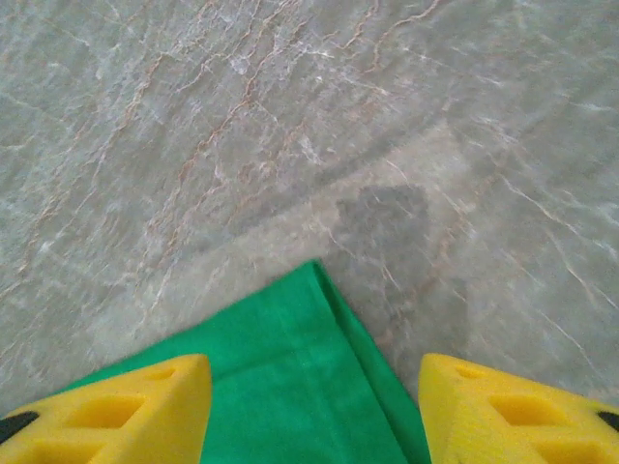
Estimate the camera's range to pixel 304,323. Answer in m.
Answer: 0.127
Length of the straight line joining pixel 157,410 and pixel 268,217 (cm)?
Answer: 7.5
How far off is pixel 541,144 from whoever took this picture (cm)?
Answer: 11.5
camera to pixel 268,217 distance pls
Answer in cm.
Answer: 13.0
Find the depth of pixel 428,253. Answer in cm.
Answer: 12.1
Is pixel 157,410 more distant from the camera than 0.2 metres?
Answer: no
